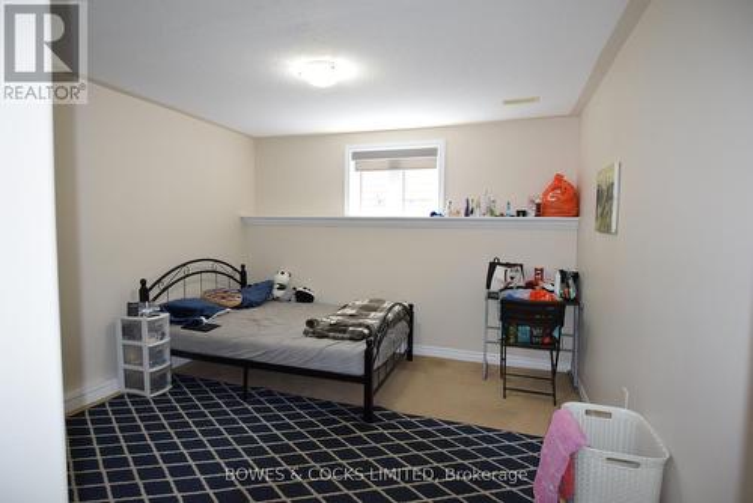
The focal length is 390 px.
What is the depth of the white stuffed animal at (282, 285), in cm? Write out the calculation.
Edges: (282, 269), (282, 300)
Actual span ≈ 36.1 cm
Span in the image = 300 − 269 = 31 px
Depth = focal length × actual span ÷ span in the image = 390 × 36.1 ÷ 31 = 454.2 cm
